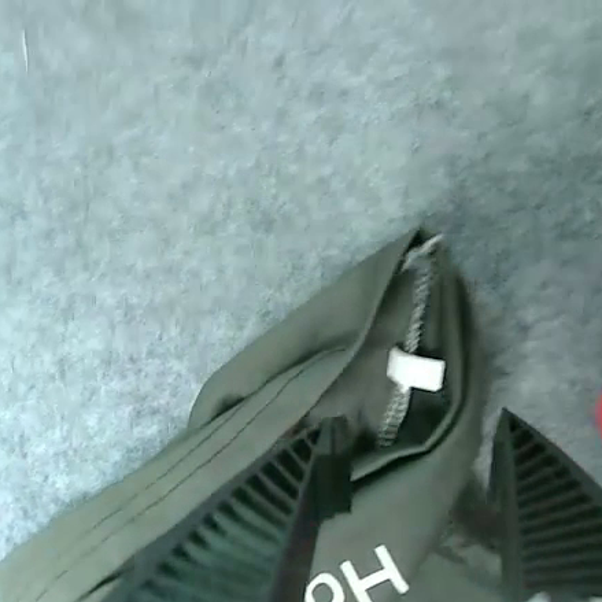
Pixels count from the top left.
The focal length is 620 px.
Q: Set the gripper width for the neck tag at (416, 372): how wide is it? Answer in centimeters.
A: 1.2 cm.
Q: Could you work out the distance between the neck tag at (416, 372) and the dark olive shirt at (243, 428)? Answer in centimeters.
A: 6.4 cm.
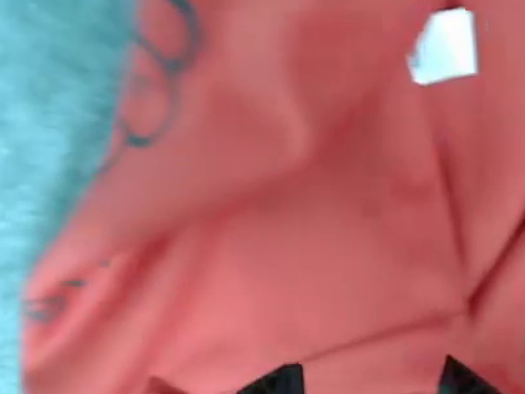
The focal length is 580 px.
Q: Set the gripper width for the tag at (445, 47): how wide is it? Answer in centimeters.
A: 1.5 cm.
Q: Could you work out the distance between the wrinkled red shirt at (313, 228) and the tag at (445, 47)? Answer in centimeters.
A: 5.6 cm.
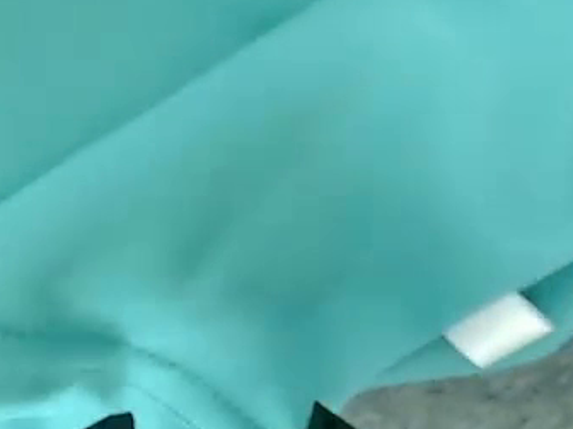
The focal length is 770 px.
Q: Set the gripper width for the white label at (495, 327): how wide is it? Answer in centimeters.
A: 1.4 cm.
